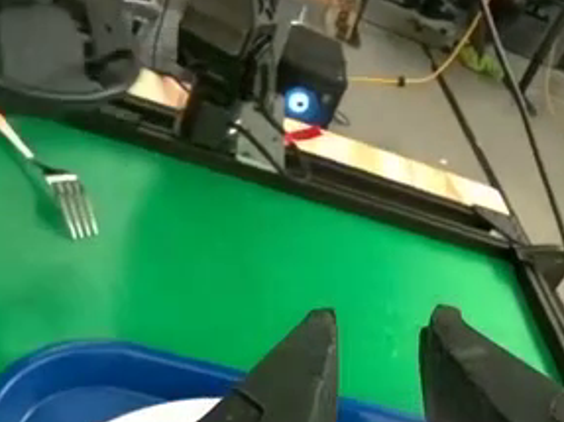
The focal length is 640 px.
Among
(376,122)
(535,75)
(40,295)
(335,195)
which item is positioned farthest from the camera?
(535,75)

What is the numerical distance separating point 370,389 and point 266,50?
0.31 metres

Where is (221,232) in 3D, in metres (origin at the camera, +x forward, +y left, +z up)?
(0.568, 0.052, -0.019)

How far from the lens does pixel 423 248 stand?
664 millimetres

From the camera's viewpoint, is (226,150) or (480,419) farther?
(226,150)

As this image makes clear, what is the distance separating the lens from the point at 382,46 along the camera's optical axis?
3.94 meters

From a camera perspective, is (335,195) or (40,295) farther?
(335,195)

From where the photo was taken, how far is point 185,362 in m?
0.40

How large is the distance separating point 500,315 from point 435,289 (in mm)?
69

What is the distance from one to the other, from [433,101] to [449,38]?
0.90m

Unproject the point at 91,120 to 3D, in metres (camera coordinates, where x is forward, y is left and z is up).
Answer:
(0.632, 0.180, 0.086)

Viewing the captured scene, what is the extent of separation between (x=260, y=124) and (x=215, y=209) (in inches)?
4.33

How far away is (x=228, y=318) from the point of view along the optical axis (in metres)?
0.48

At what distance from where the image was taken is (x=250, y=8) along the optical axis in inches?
21.96

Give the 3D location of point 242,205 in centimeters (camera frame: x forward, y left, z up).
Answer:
(61.9, 3.6, 0.5)

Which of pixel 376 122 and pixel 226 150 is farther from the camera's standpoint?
pixel 376 122

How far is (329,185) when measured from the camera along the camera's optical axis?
26.47 inches

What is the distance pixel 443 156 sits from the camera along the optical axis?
9.550ft

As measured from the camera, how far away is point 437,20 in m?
4.18

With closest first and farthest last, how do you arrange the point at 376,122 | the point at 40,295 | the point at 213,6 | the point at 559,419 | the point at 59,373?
the point at 559,419 → the point at 59,373 → the point at 40,295 → the point at 213,6 → the point at 376,122

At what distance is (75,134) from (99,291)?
21.7 cm

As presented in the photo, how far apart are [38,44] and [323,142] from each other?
1.428ft

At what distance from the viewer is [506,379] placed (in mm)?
74
